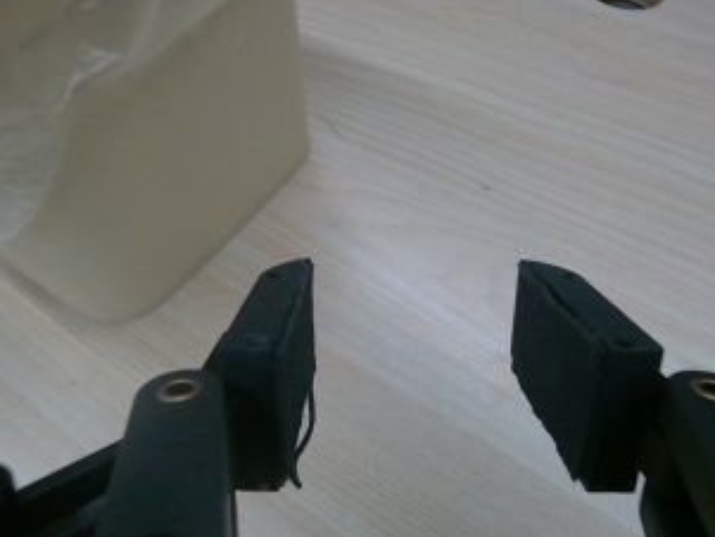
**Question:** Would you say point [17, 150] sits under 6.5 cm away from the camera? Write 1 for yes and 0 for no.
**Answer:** 0

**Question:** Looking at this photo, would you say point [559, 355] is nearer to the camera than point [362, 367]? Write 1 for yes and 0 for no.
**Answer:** 1

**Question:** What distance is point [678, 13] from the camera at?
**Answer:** Roughly 32.6 cm from the viewpoint.

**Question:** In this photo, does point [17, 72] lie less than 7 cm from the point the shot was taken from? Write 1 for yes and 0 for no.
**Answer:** 0

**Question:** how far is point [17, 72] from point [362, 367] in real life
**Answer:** Approximately 14.2 cm.

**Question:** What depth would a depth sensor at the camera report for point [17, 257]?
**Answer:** About 17.6 cm.

